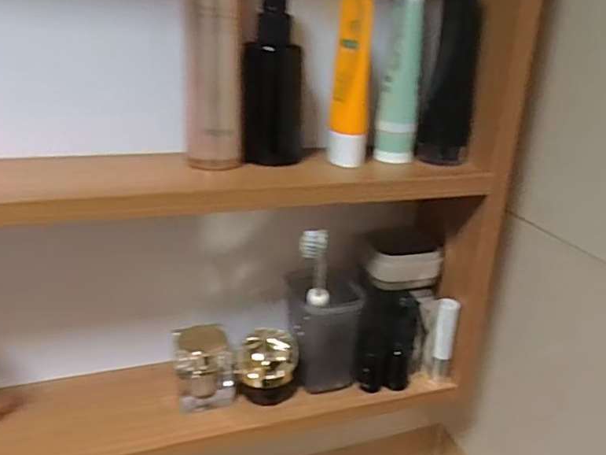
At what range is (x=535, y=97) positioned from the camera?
0.503 m

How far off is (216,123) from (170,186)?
71 millimetres

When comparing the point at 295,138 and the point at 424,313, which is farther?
the point at 424,313

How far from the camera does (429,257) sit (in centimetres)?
47.3

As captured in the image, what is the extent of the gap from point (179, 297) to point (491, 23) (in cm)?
34.3

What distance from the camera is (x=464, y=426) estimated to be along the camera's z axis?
24.95 inches

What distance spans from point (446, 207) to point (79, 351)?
340mm

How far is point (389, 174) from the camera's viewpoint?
1.428 feet

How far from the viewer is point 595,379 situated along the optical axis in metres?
0.510

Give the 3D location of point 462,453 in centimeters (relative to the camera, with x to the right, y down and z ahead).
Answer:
(18.7, 26.3, 63.7)

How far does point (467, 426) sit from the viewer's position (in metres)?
0.632

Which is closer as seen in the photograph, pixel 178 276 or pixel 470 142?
pixel 470 142

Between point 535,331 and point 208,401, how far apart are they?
1.060 ft

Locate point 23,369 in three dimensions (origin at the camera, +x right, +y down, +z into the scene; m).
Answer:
(-0.229, 0.116, 0.452)

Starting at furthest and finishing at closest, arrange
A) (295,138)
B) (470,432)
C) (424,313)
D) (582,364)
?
1. (470,432)
2. (582,364)
3. (424,313)
4. (295,138)

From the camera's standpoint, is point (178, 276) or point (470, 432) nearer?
point (178, 276)

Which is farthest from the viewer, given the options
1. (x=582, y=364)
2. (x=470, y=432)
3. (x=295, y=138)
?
(x=470, y=432)

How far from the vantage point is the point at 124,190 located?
1.365 ft

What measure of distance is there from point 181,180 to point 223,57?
98 mm

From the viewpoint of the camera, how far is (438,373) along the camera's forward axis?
495 millimetres

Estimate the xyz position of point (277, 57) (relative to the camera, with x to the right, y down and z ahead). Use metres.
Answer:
(-0.018, -0.123, 0.392)

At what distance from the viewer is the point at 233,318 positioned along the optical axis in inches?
20.21

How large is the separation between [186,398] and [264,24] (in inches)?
11.87
